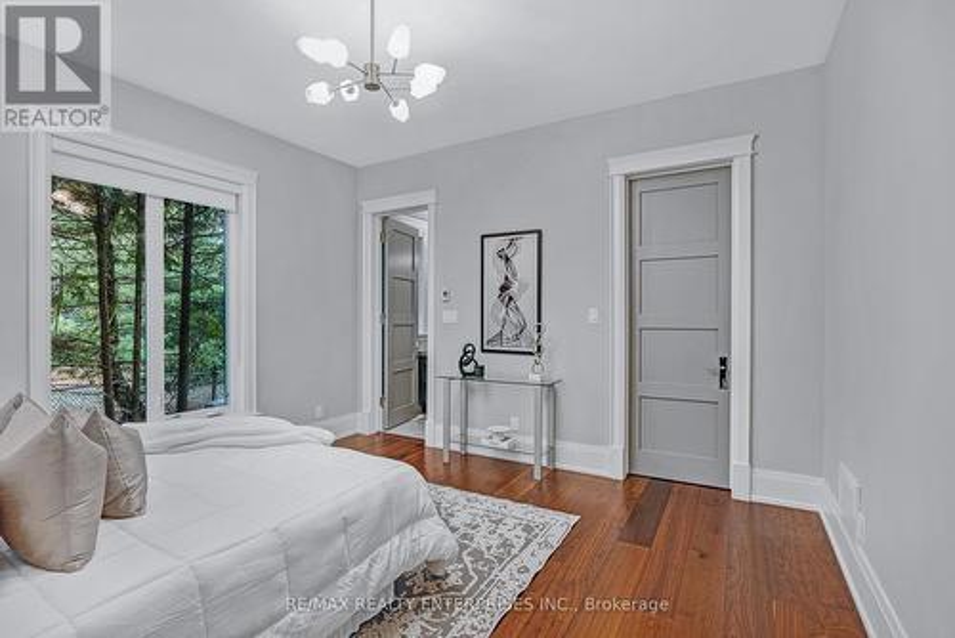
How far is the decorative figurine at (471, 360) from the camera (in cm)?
400.0
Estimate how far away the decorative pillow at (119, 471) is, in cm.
149.1
